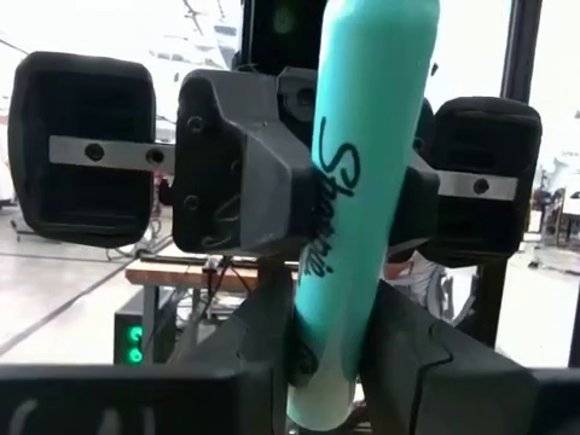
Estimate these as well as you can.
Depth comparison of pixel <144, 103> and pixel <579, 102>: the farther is pixel <579, 102>.
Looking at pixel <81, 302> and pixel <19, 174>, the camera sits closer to pixel <19, 174>.
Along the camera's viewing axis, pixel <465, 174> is 15.2 cm out.
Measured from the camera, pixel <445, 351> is 6.2 cm away.
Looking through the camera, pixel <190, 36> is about 397.8 cm away.
